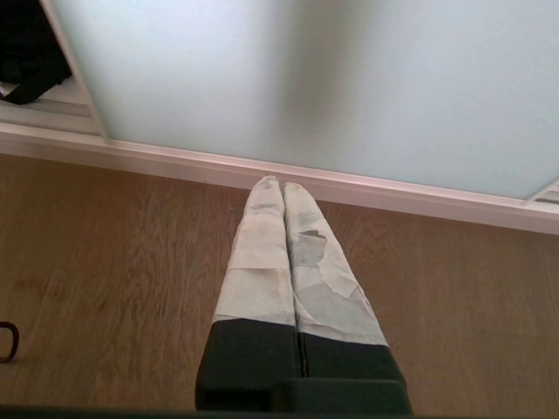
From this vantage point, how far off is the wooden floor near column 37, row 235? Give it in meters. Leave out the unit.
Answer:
0.68
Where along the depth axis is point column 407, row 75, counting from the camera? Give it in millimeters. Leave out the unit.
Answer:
519
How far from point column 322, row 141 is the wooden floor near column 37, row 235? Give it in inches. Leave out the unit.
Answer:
22
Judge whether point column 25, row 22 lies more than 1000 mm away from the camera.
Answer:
nope
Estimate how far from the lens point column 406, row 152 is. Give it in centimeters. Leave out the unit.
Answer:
66
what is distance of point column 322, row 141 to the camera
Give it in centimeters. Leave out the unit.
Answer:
65
